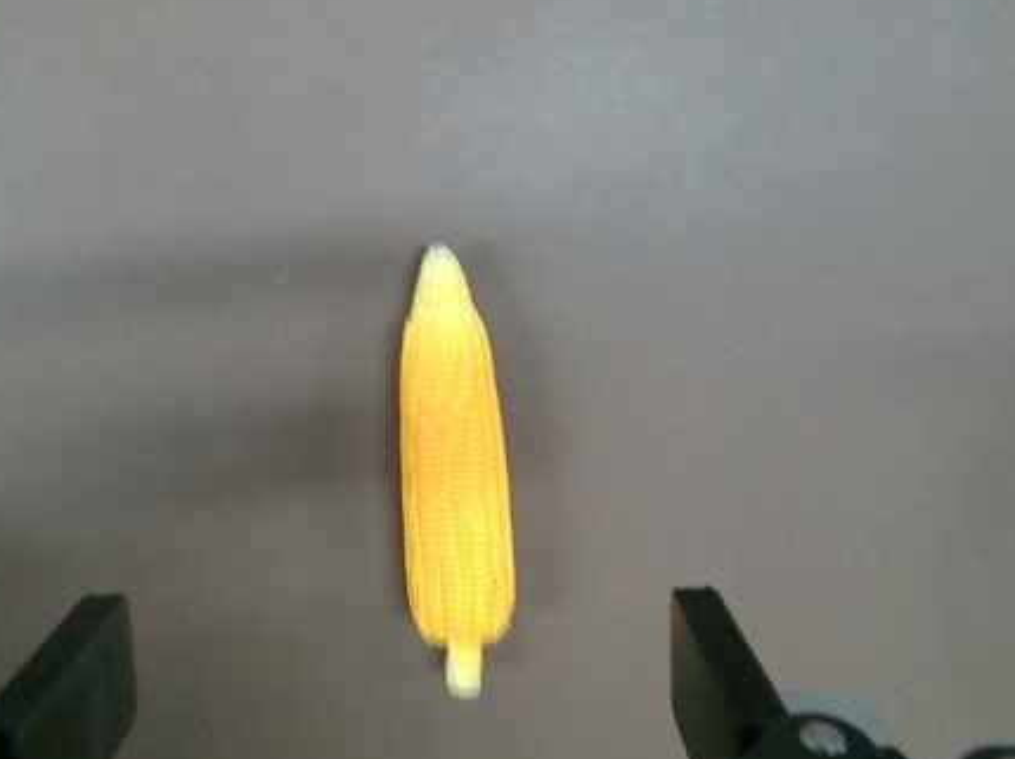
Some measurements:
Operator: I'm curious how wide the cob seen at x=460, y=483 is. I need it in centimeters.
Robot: About 4.7 cm across.
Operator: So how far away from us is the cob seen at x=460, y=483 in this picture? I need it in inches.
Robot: The depth is 15.4 in.
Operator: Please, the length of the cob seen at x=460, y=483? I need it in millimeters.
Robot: It comes to about 208 mm.
